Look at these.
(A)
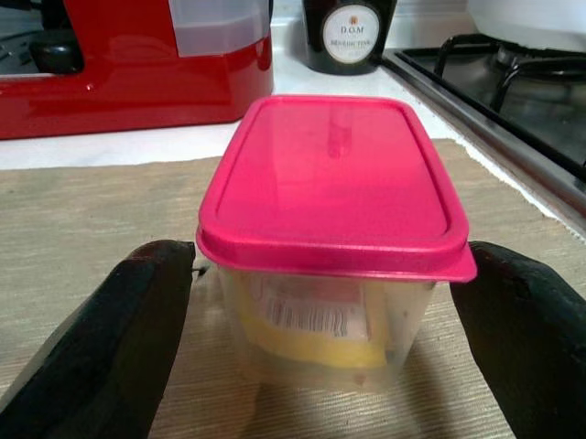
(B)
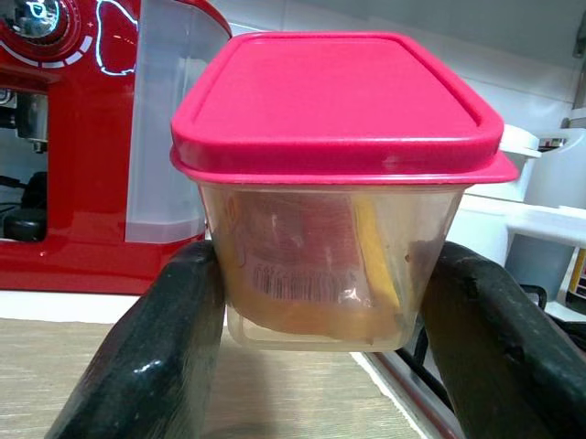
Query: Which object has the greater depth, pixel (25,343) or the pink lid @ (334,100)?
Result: Pixel (25,343), it's more distant.
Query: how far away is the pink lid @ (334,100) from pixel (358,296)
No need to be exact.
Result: Around 4 cm, point to point.
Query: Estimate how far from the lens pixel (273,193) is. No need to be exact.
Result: Its depth is about 7 cm.
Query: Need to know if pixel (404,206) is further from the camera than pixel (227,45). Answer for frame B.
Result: no
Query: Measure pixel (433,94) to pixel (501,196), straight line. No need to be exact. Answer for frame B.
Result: Close to 36 cm.
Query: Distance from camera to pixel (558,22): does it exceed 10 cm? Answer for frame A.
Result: yes
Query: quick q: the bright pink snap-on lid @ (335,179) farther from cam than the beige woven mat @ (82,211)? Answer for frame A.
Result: no
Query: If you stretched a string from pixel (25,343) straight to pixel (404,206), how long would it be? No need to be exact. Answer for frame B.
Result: They're about 26 cm apart.
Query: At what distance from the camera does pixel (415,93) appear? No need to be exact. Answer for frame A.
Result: Pixel (415,93) sits about 34 cm away.
